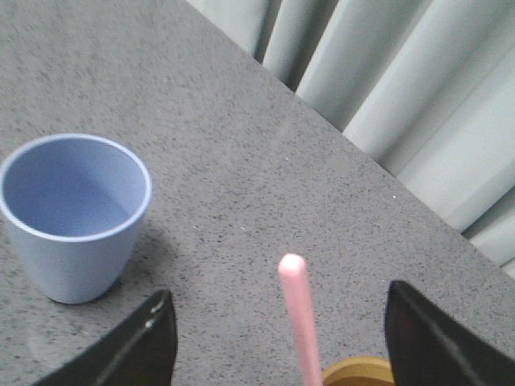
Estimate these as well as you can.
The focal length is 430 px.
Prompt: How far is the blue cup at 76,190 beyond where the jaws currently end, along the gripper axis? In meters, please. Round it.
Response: 0.18 m from the fingertips.

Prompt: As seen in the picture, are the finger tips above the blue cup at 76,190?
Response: No.

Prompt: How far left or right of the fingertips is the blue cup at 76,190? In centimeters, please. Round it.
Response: That's 14 cm left.

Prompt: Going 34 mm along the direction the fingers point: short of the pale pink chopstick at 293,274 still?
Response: no

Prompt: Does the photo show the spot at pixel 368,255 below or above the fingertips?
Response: In the photo, the spot at pixel 368,255 is above the fingertips.

